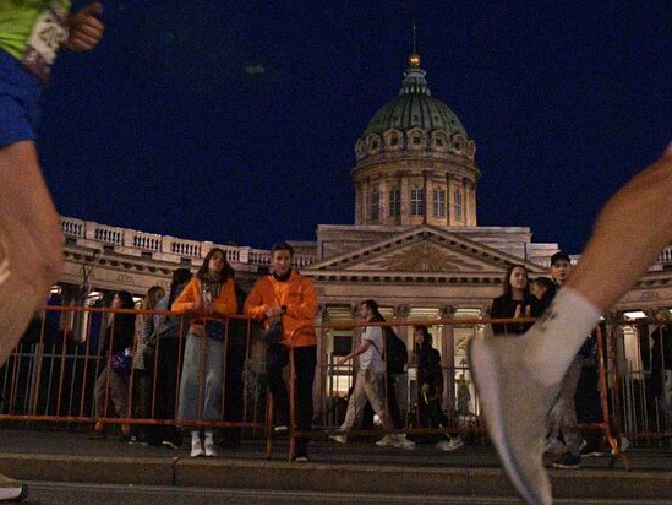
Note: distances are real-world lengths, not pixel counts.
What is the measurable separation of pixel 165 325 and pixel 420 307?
44.2m

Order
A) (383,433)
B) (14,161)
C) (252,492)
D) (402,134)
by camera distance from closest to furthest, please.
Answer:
(14,161)
(252,492)
(383,433)
(402,134)

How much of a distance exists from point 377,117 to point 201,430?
69.0 metres

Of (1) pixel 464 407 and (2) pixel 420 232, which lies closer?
(1) pixel 464 407

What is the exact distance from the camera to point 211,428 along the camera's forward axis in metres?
8.25

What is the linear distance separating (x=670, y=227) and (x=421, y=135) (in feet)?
232

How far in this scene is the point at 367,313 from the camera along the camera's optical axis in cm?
1126

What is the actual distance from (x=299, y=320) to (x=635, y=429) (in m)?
3.92

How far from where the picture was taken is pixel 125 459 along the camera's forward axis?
6.11m

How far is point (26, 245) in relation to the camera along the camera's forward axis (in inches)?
129

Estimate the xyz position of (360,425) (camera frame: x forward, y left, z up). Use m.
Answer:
(12.22, -0.36, -2.07)

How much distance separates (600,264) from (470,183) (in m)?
70.8

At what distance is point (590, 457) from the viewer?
8.65 m

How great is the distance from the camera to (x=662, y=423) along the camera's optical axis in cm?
981

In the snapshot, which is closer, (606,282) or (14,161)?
(606,282)

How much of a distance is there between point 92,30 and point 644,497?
379 centimetres

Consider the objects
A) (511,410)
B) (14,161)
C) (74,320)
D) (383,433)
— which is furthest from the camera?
(74,320)

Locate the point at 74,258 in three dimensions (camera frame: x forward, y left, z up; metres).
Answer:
(53.47, 12.77, -0.07)

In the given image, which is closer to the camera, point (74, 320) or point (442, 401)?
point (74, 320)

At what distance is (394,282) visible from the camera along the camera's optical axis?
5331cm

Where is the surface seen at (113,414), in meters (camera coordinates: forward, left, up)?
(11.95, 2.38, -1.77)

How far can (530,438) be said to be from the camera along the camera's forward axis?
180 cm

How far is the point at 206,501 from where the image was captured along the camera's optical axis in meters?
4.01
